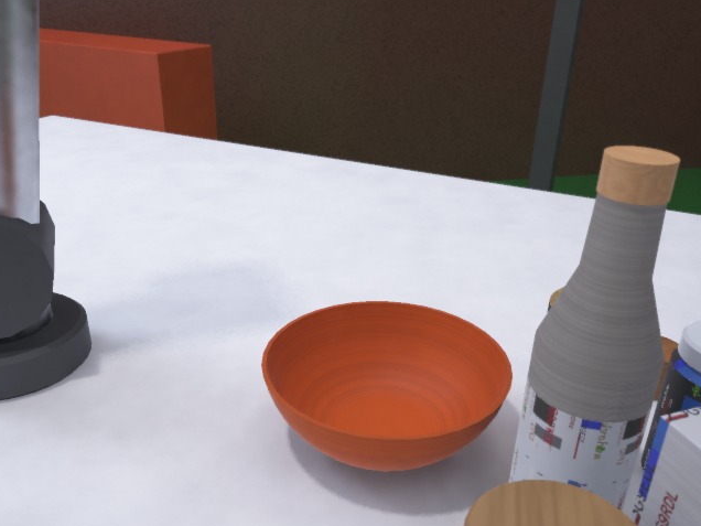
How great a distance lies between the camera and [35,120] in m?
0.46

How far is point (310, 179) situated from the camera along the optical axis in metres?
1.00

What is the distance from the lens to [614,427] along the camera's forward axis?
29.2 cm

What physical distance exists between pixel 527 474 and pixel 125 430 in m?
0.28

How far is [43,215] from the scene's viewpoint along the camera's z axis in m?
0.52

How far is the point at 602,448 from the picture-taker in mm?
297

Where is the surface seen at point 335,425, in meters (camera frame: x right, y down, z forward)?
(-0.010, 0.115, 0.459)

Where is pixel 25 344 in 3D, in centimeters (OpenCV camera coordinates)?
(-24.0, 6.1, 49.0)

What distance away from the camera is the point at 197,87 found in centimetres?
223.6

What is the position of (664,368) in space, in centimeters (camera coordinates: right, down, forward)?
(23.9, 8.1, 48.6)

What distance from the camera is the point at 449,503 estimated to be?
15.66 inches

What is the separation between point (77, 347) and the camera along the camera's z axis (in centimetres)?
51.5

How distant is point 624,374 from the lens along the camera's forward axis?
0.923 feet

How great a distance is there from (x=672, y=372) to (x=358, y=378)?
222 millimetres
